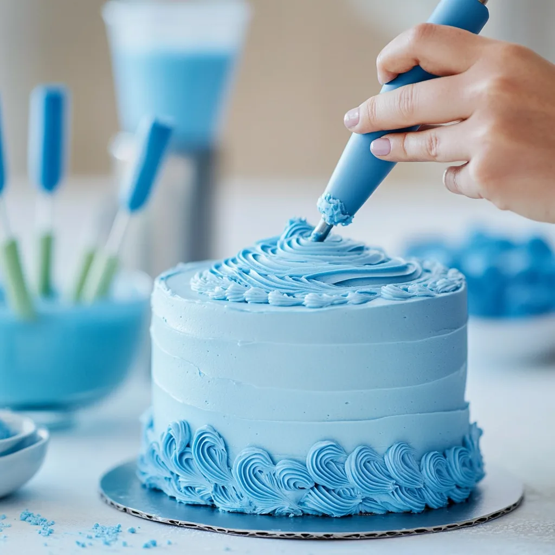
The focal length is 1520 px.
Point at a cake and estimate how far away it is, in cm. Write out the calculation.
Position in the image: (309, 380)
Edges: (154, 375), (462, 389)
Size in pixels = √((462 - 154)² + (389 - 375)²) = 308 px
Actual size ≈ 14.9 cm
Depth = focal length · actual size / size in pixels = 1520 · 14.9 / 308 = 73.5 cm
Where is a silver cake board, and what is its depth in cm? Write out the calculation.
Position in the image: (313, 527)
Edges: (103, 497), (516, 507)
Size in pixels = √((516 - 103)² + (507 - 497)²) = 413 px
Actual size ≈ 20.1 cm
Depth = focal length · actual size / size in pixels = 1520 · 20.1 / 413 = 74.0 cm
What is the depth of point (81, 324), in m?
0.912
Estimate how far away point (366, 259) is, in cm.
77.5
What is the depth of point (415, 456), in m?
0.740
